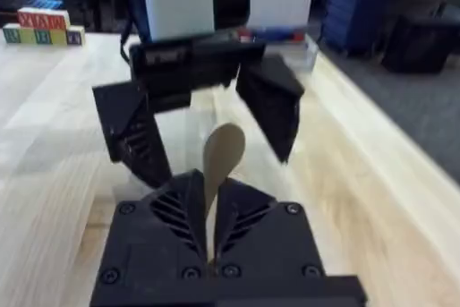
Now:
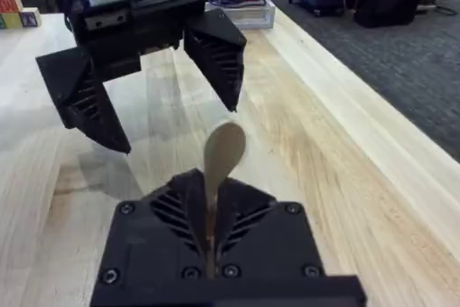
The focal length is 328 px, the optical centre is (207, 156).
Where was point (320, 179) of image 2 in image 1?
[367, 245]
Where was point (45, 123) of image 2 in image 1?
[82, 146]
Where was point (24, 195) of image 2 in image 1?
[56, 224]
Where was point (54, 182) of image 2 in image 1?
[87, 213]
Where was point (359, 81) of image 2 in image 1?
[404, 137]
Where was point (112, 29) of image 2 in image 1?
[170, 65]
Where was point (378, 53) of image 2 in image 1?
[404, 100]
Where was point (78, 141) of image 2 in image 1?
[115, 171]
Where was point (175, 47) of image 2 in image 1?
[226, 86]
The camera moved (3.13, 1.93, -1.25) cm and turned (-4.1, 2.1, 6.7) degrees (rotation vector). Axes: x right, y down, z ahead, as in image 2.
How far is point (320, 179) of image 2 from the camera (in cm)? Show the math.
Match in image 1: (367, 245)
Lens distortion: small
With the camera's turn undone = (367, 245) rotated by (4.1, -2.1, -6.7) degrees = (358, 201)
Parallax in x = 358 - 320 = 38 px
Pixels from centre = 358 - 207 = 151 px
Depth = (focal length * move right - pixels from centre * move ahead) / parallax = (328 * 3.13 - 151 * (-1.25)) / 38 = (1026.64 - (-188.75)) / 38 = 1215.39 / 38 = 32.0 cm
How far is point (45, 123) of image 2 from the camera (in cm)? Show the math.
Match in image 1: (82, 146)
Lens distortion: small
With the camera's turn undone = (82, 146) rotated by (4.1, -2.1, -6.7) degrees = (66, 138)
Parallax in x = 66 - 45 = 21 px
Pixels from centre = 66 - 207 = -141 px
Depth = (focal length * move right - pixels from centre * move ahead) / parallax = (328 * 3.13 - (-141) * (-1.25)) / 21 = (1026.64 - 176.25) / 21 = 850.39 / 21 = 40.5 cm
